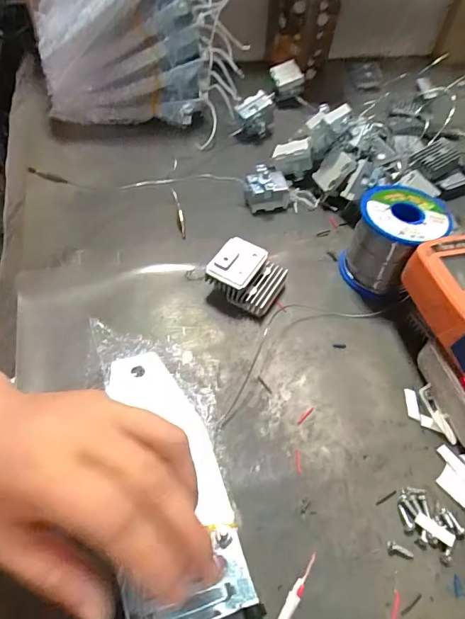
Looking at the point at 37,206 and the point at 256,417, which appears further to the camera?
the point at 37,206

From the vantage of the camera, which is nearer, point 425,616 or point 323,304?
point 425,616

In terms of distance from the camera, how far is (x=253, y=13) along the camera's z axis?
0.518m

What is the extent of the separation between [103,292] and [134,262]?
0.039m

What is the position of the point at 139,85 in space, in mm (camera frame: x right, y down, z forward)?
(-95, -230, 434)

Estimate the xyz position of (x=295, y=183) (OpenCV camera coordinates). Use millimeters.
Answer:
(61, -123, 412)

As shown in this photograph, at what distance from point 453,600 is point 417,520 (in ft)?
0.128

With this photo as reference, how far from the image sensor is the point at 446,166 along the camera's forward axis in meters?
0.420

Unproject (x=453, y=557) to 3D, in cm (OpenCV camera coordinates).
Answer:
(12.1, 13.6, 23.1)

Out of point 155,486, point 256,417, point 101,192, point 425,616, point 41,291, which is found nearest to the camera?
point 155,486

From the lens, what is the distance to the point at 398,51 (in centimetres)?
60.0

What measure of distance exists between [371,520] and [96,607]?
0.156 metres

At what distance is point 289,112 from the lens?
49.9 centimetres

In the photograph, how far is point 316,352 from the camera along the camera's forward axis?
30.7 centimetres

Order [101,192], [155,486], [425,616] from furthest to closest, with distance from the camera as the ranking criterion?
[101,192]
[425,616]
[155,486]

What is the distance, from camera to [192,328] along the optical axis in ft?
1.014

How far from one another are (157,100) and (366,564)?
43.8 centimetres

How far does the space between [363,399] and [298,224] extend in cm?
17.5

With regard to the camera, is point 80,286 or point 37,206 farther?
point 37,206

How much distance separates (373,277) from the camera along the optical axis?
0.342m

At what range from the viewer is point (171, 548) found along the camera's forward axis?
15.6cm

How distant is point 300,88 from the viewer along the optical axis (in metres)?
0.502

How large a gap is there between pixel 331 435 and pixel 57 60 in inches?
16.32
